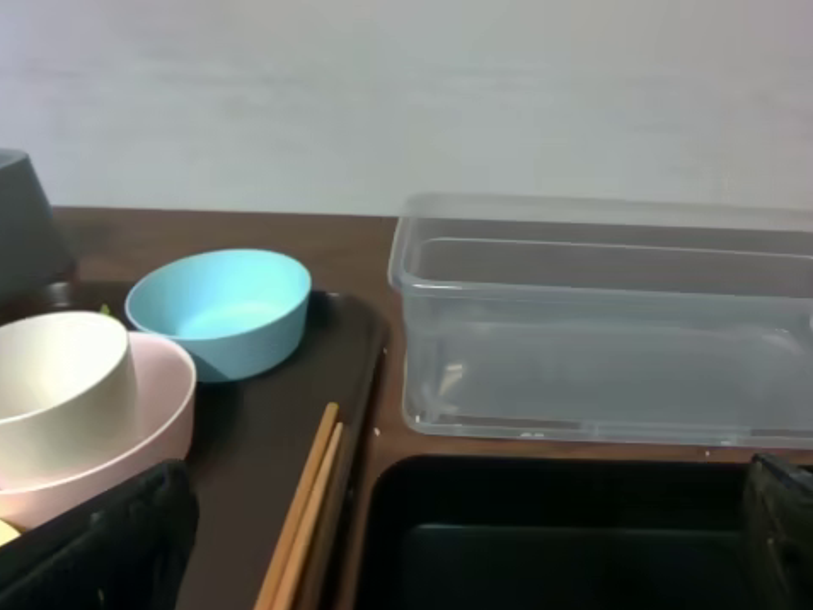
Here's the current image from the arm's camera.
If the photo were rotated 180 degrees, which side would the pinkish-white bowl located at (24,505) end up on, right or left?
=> right
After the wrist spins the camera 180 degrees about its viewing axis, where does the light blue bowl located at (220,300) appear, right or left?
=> right
